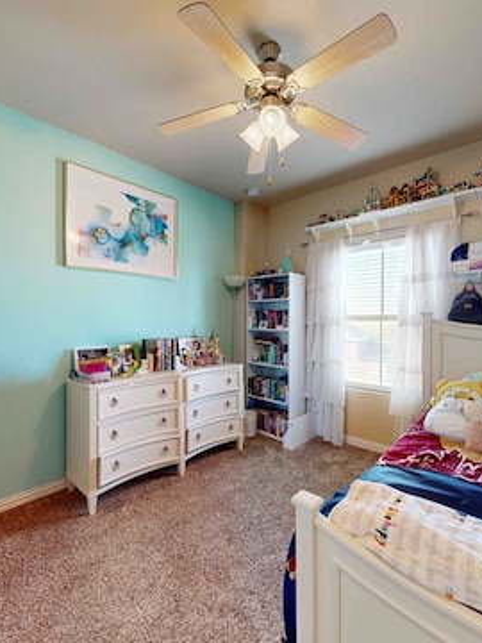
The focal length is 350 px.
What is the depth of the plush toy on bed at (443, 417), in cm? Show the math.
Edges: (423, 420), (468, 420)
Real span ≈ 22.6 cm
Span in pixels = 468 - 423 = 45 px
Distance = focal length * real span / span in pixels = 350 * 22.6 / 45 = 175.8 cm
